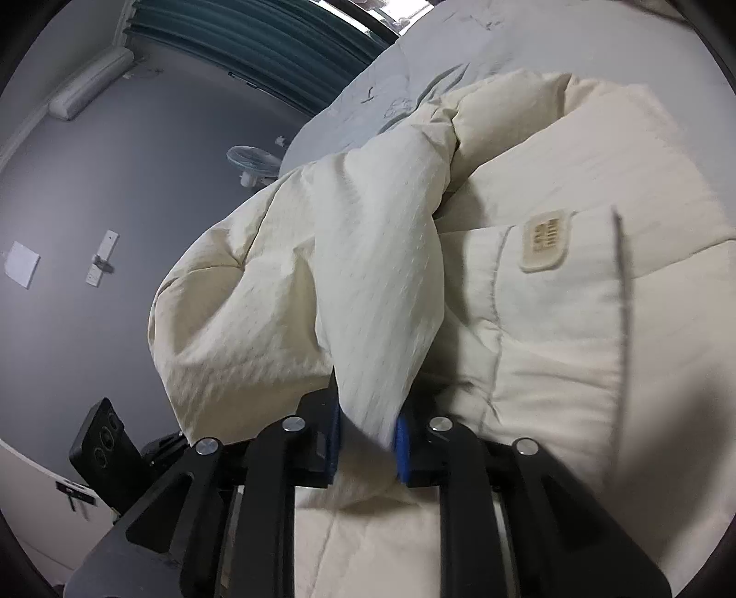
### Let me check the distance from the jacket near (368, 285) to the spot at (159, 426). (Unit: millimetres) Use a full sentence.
Taking depth into account, the jacket near (368, 285) and the spot at (159, 426) are 1658 mm apart.

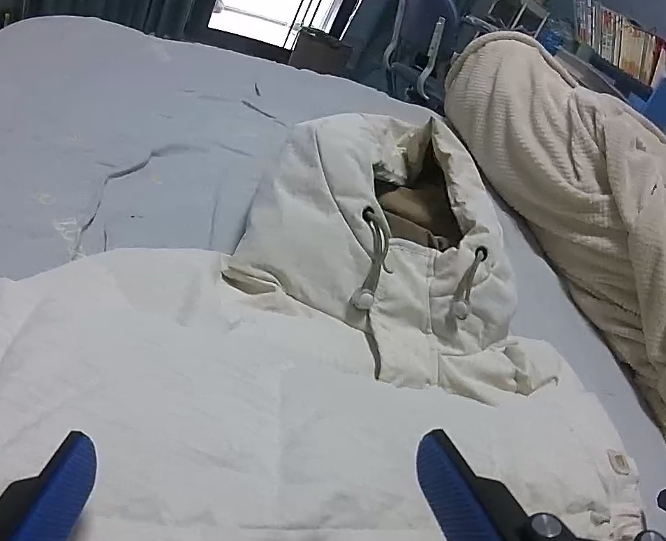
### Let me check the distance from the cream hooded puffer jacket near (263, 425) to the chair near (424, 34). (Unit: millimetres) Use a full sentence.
Taking depth into account, the cream hooded puffer jacket near (263, 425) and the chair near (424, 34) are 1535 mm apart.

